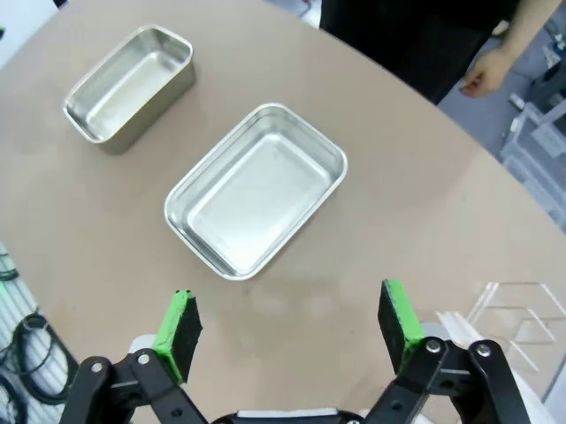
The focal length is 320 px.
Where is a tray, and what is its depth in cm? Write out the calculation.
Position in the image: (246, 198)
Edge pixels: (213, 149), (297, 229)
Span in the image = √((297 - 213)² + (229 - 149)²) = 116 px
True span ≈ 13.1 cm
Depth = focal length · true span / span in the image = 320 · 13.1 / 116 = 36.1 cm
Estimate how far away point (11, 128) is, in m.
0.422
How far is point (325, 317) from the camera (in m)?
0.354
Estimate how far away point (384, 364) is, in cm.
34.0
